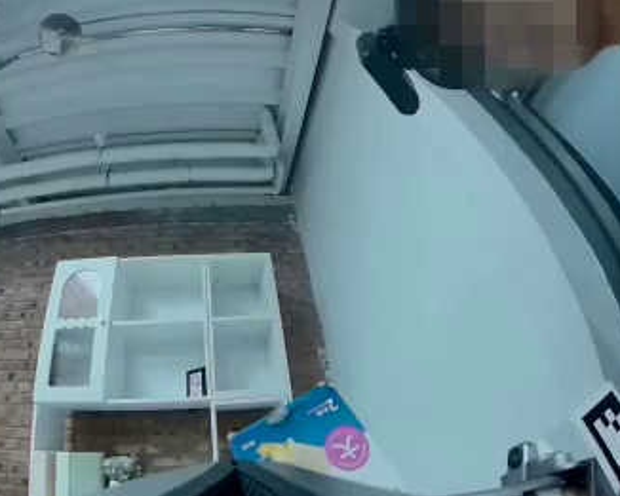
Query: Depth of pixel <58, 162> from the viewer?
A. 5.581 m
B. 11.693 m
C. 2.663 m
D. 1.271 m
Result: D. 1.271 m
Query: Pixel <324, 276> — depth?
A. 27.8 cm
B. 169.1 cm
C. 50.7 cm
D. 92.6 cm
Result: B. 169.1 cm
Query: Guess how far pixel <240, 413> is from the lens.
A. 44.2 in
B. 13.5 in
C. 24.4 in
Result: A. 44.2 in
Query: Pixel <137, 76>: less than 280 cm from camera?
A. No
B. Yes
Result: B. Yes
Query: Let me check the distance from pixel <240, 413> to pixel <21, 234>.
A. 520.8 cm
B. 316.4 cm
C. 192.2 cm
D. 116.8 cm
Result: C. 192.2 cm
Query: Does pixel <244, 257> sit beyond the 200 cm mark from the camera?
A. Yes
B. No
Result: B. No
